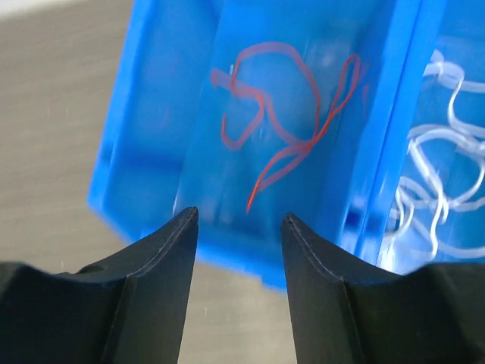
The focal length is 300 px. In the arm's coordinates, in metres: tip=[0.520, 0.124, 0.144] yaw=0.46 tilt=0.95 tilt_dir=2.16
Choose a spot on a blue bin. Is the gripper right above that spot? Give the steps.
Blue bin: at (155, 136)
Spot straight below the gripper: (262, 210)
Gap right in the image ~ -0.070 m
Gap up in the image ~ 0.053 m
Image right, in the arm's axes = (cos(yaw), sin(yaw)) = (cos(0.46), sin(0.46)) = (0.896, 0.444)
Image up, in the arm's axes = (-sin(yaw), cos(yaw)) = (-0.444, 0.896)
Move = gap right * image right + gap up * image up = -0.070 * (0.896, 0.444) + 0.053 * (-0.444, 0.896) = (-0.086, 0.016) m
Goal = tip + move = (0.520, 0.124) + (-0.086, 0.016) = (0.434, 0.140) m
Distance to move = sqrt((-0.086)**2 + 0.016**2) = 0.087 m
Lined up (within 0.02 m)? 0.087 >= 0.02, so no
